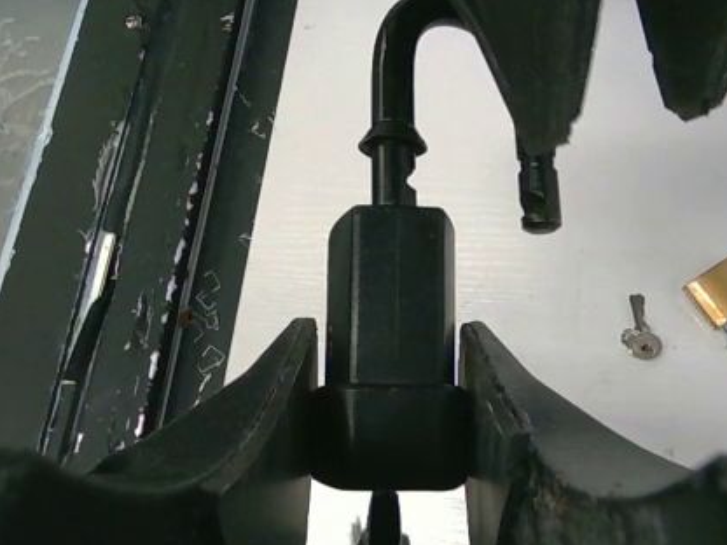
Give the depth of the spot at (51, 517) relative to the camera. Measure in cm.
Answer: about 4.2 centimetres
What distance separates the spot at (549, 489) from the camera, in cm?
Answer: about 6.6 centimetres
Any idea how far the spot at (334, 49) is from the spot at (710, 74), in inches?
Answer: about 13.3 inches
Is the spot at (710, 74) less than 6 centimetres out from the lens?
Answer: nope
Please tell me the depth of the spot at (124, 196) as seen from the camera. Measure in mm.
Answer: about 446 millimetres
